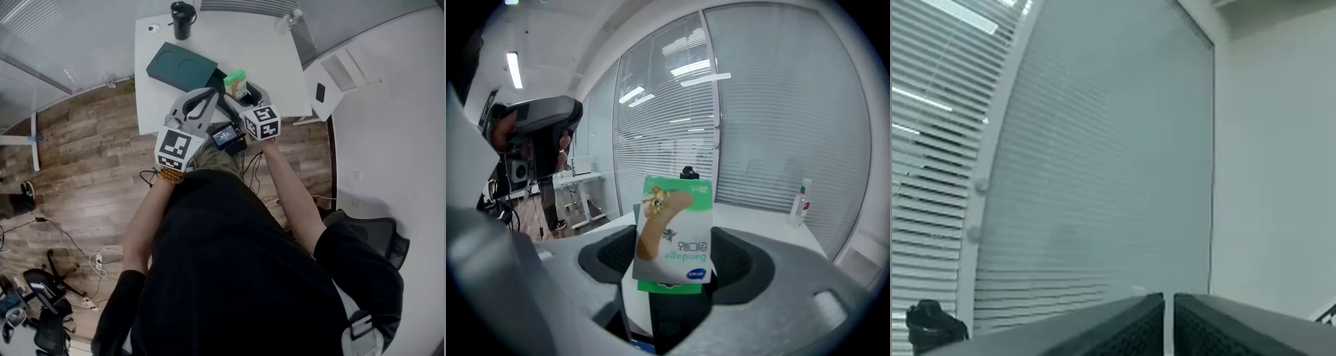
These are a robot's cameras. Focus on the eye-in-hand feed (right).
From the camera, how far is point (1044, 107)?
692 millimetres
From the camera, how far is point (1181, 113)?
1125 millimetres
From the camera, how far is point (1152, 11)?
1035 millimetres
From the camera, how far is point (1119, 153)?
858 millimetres
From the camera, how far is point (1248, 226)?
1172 millimetres
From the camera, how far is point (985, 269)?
562 millimetres
